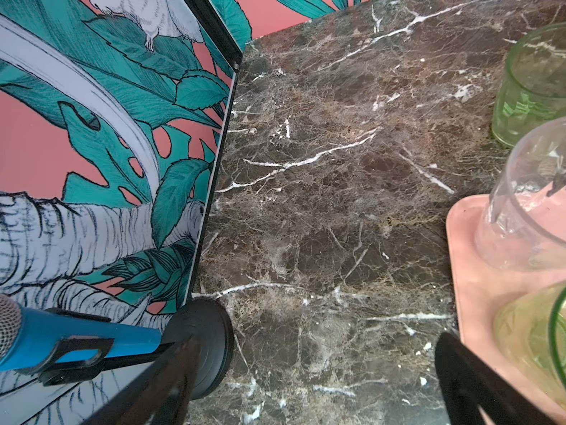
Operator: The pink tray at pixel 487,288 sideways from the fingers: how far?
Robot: 0.181 m to the right
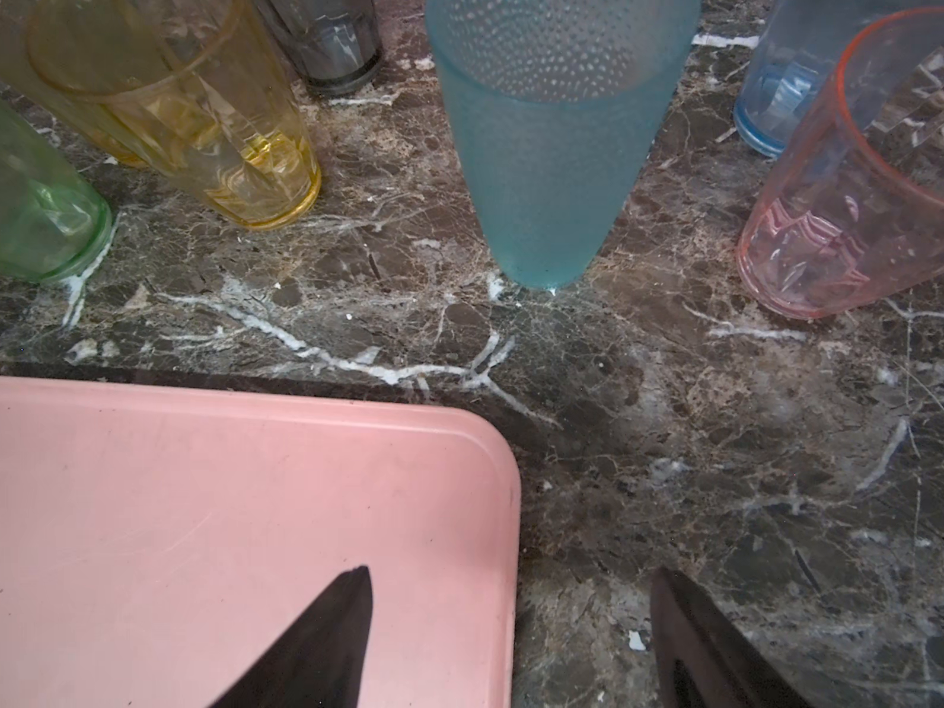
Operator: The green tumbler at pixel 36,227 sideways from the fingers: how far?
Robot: 0.238 m to the left
